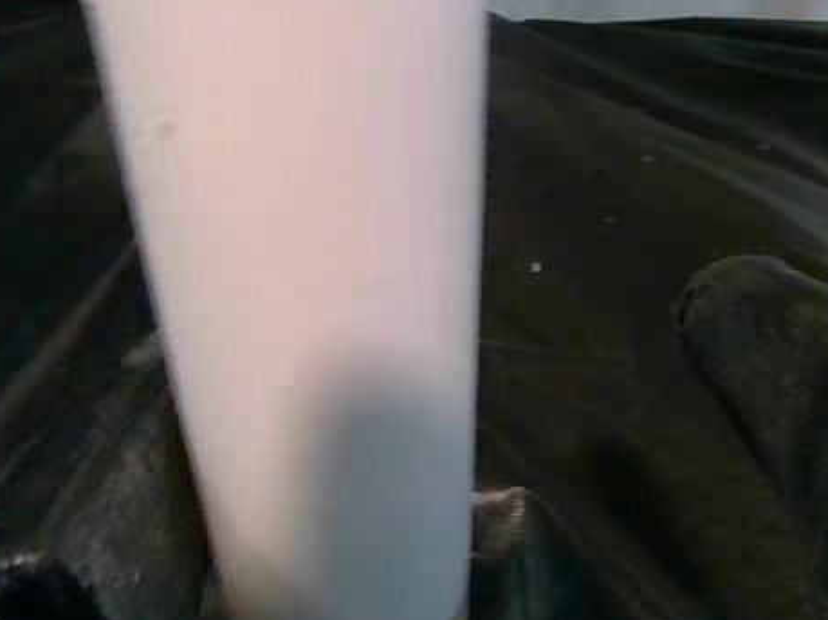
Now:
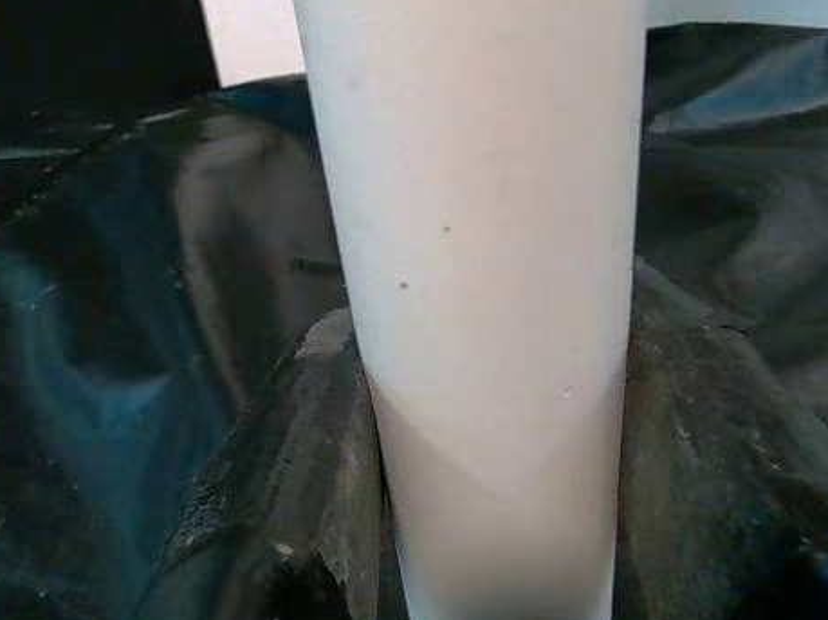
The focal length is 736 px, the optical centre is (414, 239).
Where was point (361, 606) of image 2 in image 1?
on the gripper
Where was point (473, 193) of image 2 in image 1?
moved
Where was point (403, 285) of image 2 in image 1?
moved
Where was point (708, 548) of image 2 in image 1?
on the gripper
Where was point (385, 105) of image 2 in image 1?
moved
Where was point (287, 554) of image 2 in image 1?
on the gripper
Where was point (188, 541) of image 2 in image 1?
on the gripper
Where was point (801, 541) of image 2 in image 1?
on the gripper
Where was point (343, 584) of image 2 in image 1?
on the gripper
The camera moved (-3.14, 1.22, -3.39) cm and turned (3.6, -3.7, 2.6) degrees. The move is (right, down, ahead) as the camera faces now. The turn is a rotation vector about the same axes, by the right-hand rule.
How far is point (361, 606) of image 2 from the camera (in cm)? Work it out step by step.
In image 1: it moves with the camera, so can't triangulate
Depth by eye ≈ 7.0 cm
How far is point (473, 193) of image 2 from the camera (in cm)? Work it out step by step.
In image 1: it moved, so can't triangulate
Depth by eye ≈ 6.1 cm
